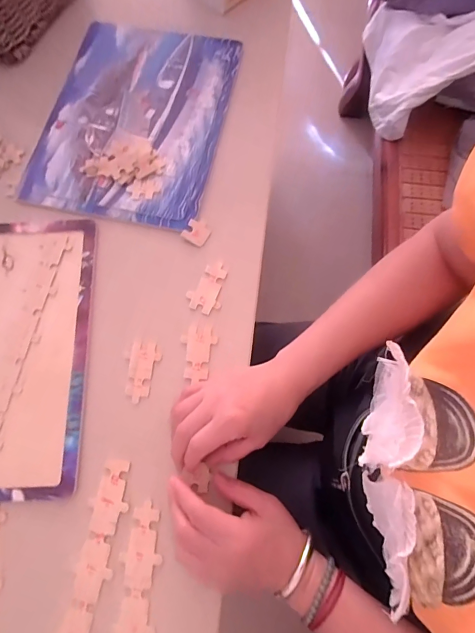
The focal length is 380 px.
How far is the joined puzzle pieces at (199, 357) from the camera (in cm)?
39.8
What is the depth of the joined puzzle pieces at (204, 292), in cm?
41.6
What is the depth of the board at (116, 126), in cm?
48.0
